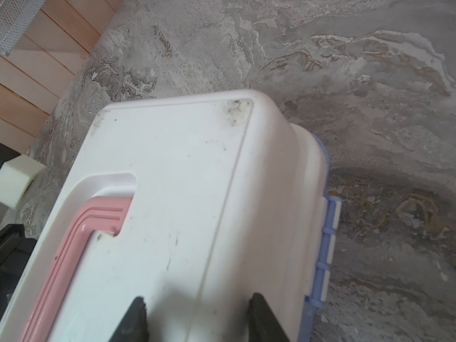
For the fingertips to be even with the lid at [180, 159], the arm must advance 0.04 m.
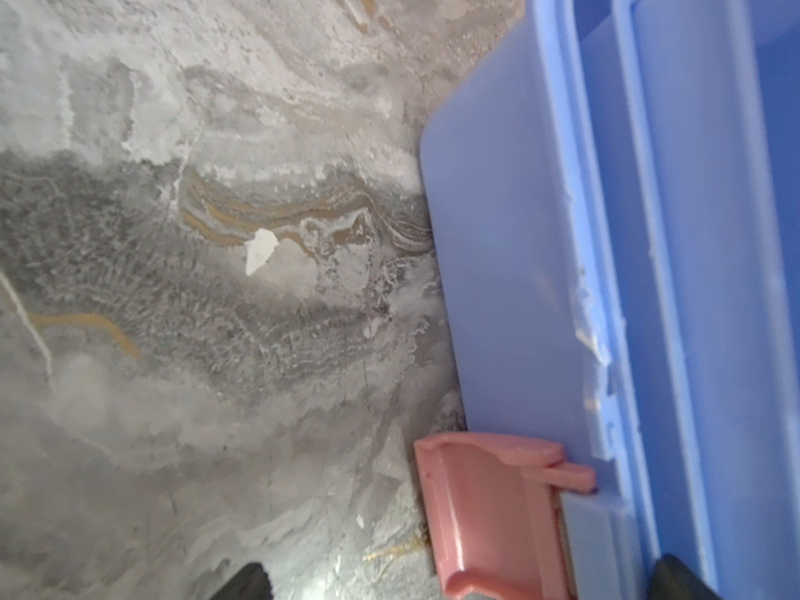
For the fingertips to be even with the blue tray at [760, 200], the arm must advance 0.02 m.
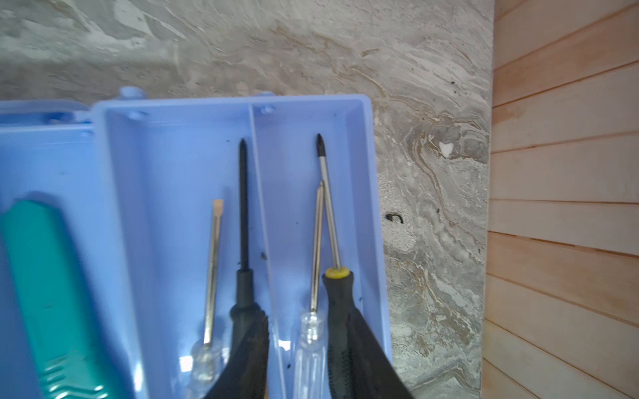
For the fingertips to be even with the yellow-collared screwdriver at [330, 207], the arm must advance 0.05 m.
